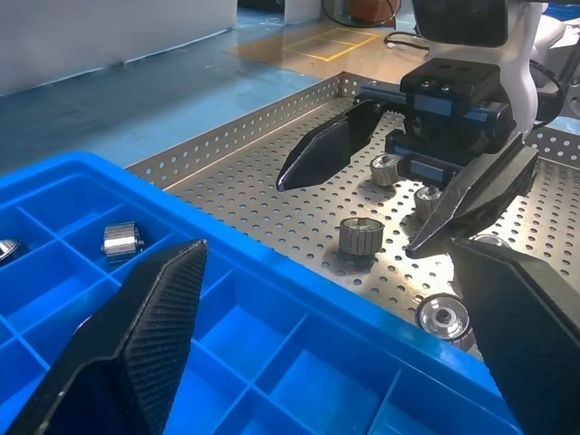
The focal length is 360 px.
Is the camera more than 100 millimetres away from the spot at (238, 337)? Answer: Yes.
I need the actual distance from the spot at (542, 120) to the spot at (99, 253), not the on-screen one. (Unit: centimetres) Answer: Approx. 31.2 centimetres.
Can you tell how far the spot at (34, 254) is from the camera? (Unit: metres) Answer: Approx. 0.240 metres.
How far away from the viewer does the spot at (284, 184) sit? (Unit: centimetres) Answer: Approx. 17.9 centimetres.
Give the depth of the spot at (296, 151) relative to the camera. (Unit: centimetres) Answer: Approx. 18.3 centimetres.
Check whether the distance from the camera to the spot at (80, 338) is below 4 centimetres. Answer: No.
